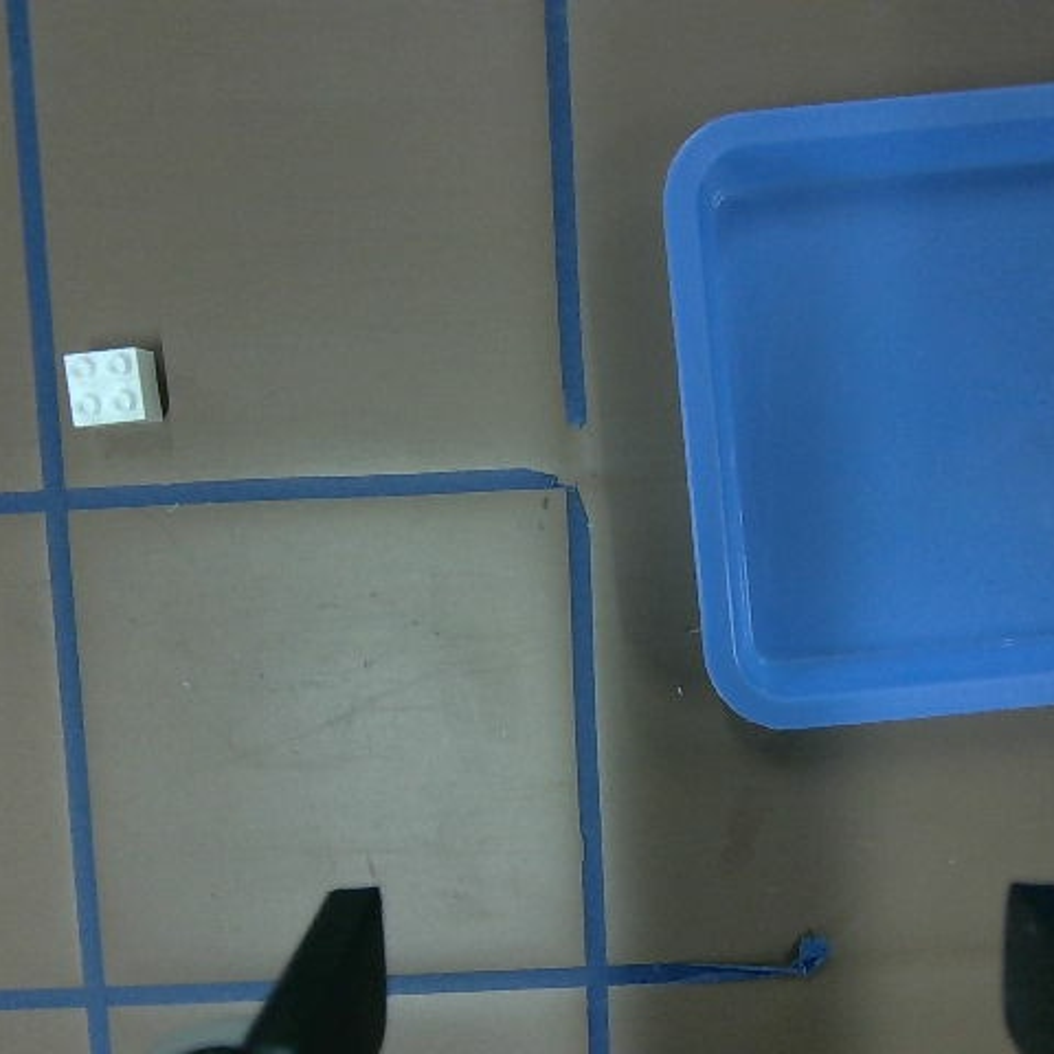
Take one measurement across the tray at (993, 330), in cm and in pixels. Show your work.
Real size ~ 26.5 cm
Edge pixels: (986, 90), (1041, 703)
Apparent size = sqrt((1041 - 986)**2 + (703 - 90)**2) = 615 px
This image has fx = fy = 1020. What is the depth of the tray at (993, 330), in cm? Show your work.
Distance = focal length * real size / apparent size = 1020 * 26.5 / 615 = 44.0 cm
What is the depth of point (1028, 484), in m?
0.472
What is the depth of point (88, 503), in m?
0.471
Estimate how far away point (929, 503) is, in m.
0.472
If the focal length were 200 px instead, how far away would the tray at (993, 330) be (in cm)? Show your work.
Distance = focal length * real size / apparent size = 200 * 26.5 / 615 = 8.6 cm
